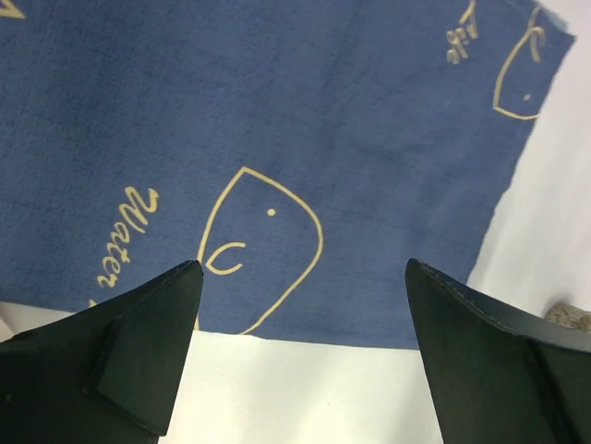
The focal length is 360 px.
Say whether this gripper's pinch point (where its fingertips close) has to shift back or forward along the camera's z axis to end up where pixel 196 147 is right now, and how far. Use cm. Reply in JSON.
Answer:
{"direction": "forward", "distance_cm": 13.1}

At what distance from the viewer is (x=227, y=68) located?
0.274 m

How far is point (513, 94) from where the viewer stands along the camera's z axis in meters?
0.392

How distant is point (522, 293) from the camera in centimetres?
50.2

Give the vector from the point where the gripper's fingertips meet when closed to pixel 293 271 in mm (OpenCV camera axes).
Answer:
(-8, 27, 195)

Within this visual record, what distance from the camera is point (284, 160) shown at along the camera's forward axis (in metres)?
0.312

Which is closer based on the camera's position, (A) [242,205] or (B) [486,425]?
(B) [486,425]

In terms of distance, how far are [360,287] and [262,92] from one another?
0.217 meters

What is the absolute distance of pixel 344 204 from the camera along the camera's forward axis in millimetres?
347

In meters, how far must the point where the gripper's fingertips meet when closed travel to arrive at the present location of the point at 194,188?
0.169

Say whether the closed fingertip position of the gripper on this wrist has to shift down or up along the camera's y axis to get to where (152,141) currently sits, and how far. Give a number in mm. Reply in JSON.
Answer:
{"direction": "up", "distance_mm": 80}

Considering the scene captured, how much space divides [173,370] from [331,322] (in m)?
0.279

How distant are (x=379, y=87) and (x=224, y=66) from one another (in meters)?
0.142

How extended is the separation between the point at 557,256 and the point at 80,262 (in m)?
0.587

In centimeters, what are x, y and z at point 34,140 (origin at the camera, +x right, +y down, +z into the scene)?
(-17.9, -5.5, 24.0)

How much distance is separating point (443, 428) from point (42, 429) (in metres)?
0.105

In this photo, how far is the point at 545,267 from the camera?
50.8 cm

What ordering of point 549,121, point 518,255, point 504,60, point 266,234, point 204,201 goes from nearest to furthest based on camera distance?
point 204,201, point 266,234, point 504,60, point 549,121, point 518,255

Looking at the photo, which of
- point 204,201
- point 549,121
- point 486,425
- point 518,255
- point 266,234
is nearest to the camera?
point 486,425

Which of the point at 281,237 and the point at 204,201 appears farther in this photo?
the point at 281,237

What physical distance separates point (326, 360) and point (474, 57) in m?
0.350

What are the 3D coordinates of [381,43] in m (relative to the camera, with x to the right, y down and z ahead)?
(0.072, -0.158, 0.318)

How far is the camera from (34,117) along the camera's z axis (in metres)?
0.237

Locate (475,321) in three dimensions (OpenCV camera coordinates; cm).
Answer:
(4.3, 2.4, 8.8)

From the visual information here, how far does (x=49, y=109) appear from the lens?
0.783ft

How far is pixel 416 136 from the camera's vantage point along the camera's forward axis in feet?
1.176

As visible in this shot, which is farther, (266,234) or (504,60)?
(504,60)
